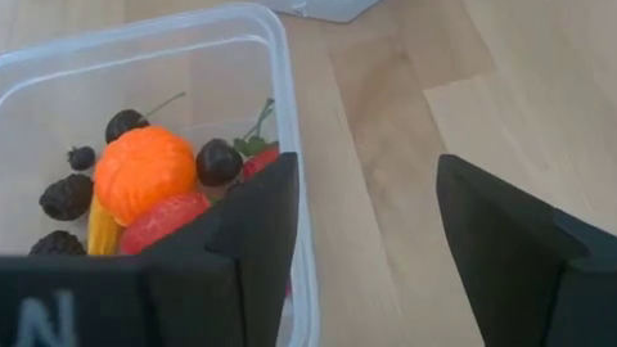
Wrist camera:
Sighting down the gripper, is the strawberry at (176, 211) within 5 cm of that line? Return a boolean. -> false
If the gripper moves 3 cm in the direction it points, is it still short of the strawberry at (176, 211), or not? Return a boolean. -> true
